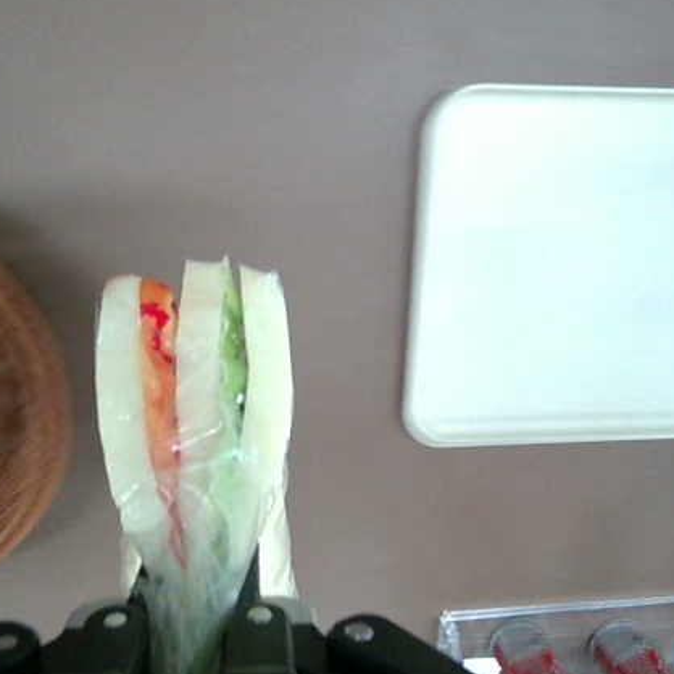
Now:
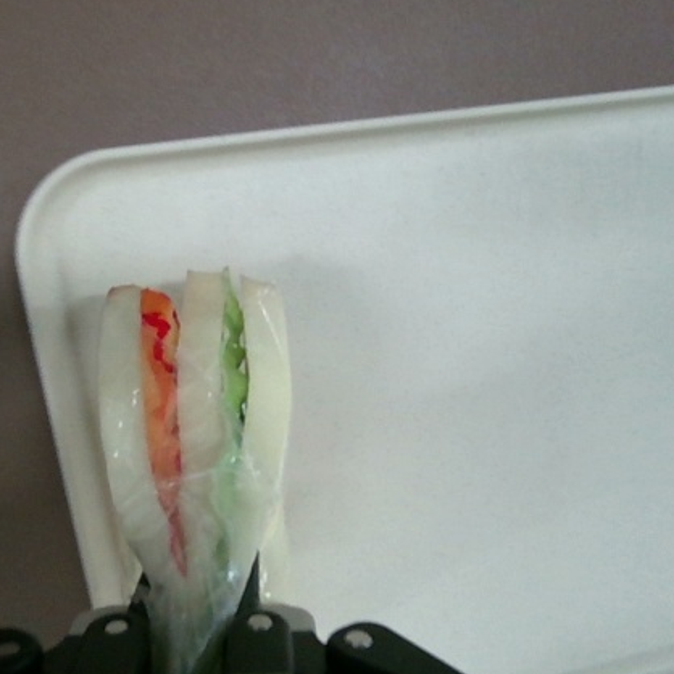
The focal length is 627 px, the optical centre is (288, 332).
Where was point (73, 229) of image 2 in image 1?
[453, 126]
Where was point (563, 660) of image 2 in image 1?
[636, 406]
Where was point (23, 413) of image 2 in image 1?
[405, 215]
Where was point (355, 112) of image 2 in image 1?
[602, 86]
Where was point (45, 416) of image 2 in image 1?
[414, 219]
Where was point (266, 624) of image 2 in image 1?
on the gripper
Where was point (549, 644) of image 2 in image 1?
[631, 395]
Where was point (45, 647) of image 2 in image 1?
on the gripper
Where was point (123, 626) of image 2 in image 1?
on the gripper
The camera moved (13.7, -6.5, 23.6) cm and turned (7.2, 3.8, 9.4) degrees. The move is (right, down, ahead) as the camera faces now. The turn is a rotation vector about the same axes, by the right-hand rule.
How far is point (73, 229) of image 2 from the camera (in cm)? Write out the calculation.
Same point in image 1: (453, 126)
Lens distortion: small
Without the rotation = (453, 126) rotated by (-7.2, -3.8, -9.4) degrees = (377, 193)
Disparity in x = 377 - 73 = 304 px
Pixels from centre = 377 - 288 = 89 px
Depth = (focal length · move right - pixels from centre · move ahead) / disparity = (627 · 13.7 - 89 · 23.6) / 304 = (8589.9 - 2100.4) / 304 = 6489.5 / 304 = 21.3 cm
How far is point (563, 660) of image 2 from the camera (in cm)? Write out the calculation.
Same point in image 1: (636, 406)
Lens distortion: small
Without the rotation = (636, 406) rotated by (-7.2, -3.8, -9.4) degrees = (602, 429)
Disparity in y = 429 - 660 = -231 px
Pixels from centre = 429 - 332 = 97 px
Depth = (focal length · move down - pixels from centre · move ahead) / disparity = (627 · (-6.5) - 97 · 23.6) / (-231) = (-4075.5 - 2289.2) / (-231) = -6364.7 / (-231) = 27.6 cm
